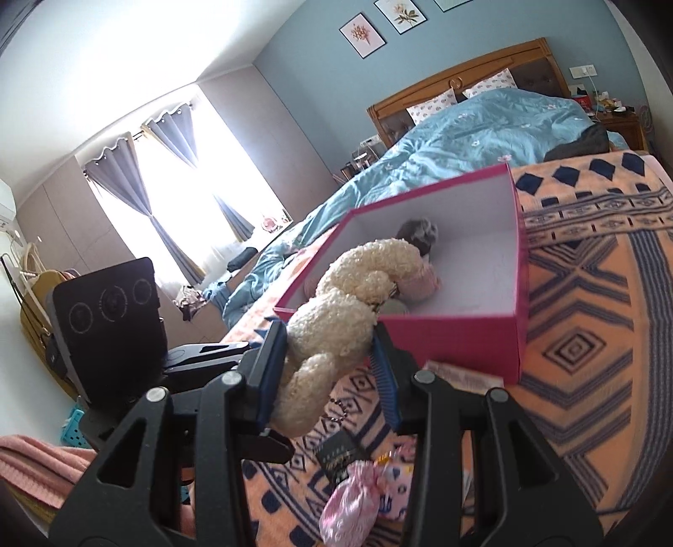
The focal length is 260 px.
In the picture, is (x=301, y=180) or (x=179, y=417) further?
(x=301, y=180)

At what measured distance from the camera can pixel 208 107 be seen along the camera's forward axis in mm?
2178

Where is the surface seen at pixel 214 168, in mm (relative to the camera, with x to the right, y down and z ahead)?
(-1180, -1021, 2439)

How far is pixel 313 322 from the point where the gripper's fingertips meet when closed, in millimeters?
25

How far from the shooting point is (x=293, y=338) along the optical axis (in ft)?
0.359

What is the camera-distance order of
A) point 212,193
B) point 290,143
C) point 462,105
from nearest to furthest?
point 462,105 < point 212,193 < point 290,143

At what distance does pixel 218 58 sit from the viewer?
6.224 feet

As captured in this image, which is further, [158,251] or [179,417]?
[158,251]

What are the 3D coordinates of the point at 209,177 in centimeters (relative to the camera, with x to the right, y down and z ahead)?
(-121.0, -89.7, 239.1)

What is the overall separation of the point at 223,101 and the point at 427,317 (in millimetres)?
2937

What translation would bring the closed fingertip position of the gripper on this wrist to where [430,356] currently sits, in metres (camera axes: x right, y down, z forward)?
(0.093, 0.046, 0.078)

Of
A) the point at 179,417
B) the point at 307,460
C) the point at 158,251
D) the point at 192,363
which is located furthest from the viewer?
the point at 158,251

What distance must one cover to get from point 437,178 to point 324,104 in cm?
205.4

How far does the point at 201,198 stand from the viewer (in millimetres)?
2363

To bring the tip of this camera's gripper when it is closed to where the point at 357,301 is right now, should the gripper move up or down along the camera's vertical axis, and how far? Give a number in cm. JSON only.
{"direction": "up", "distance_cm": 2.0}

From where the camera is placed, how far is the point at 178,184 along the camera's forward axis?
7.291 ft

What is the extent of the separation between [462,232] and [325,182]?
8.952 feet

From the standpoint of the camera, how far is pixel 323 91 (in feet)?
7.413

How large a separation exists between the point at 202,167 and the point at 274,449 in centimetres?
281.2

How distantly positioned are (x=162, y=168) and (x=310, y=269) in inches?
101.14

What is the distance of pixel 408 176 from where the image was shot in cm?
110.7

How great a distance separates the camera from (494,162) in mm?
751

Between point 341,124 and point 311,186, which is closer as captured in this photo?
point 341,124

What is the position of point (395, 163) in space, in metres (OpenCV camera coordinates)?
(0.421, -0.612, 1.453)

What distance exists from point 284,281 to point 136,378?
0.565m

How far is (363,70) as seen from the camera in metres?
1.867

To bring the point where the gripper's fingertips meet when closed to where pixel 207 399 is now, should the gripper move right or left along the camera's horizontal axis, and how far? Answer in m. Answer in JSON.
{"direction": "left", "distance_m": 0.037}
